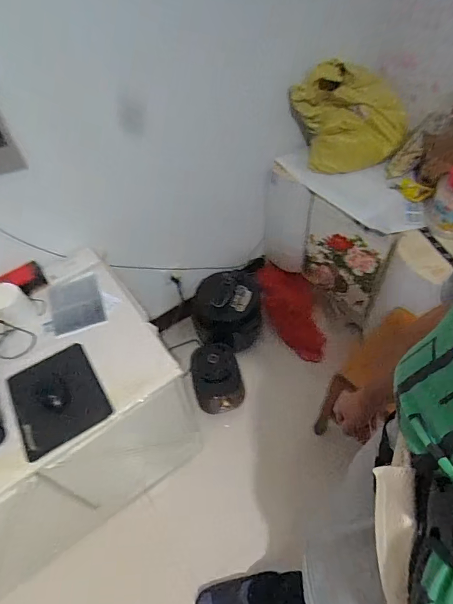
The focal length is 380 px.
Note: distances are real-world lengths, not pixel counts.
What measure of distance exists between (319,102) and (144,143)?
59.4 cm

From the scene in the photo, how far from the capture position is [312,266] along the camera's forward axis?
5.227 ft

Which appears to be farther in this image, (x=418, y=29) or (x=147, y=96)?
(x=418, y=29)

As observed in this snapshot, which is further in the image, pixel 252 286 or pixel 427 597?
pixel 252 286

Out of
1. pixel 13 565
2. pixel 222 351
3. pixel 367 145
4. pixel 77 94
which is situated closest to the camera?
pixel 77 94

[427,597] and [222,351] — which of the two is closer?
[427,597]

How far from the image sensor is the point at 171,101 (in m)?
1.037

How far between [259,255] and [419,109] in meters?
0.810

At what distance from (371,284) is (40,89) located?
3.733 ft

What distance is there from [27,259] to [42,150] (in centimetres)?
32.7

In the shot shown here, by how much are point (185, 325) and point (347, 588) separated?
4.367ft

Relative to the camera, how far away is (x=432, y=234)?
114.6 centimetres

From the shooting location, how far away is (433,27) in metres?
1.184

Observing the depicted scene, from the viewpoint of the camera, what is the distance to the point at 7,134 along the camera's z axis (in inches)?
35.22

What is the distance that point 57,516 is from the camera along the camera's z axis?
1135 mm

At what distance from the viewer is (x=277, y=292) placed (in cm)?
165.2

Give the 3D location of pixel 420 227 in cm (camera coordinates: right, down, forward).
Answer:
(58.1, -22.3, 115.1)

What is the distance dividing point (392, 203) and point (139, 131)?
0.854 metres

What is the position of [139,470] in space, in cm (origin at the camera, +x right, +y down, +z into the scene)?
(-28.9, 56.0, 127.7)

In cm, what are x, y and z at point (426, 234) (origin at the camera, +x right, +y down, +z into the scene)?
(59.6, -20.0, 114.3)

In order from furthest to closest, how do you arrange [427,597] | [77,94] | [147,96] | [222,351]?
[222,351], [147,96], [77,94], [427,597]

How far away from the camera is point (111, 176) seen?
127.2 centimetres

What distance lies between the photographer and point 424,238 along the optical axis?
112.9 cm
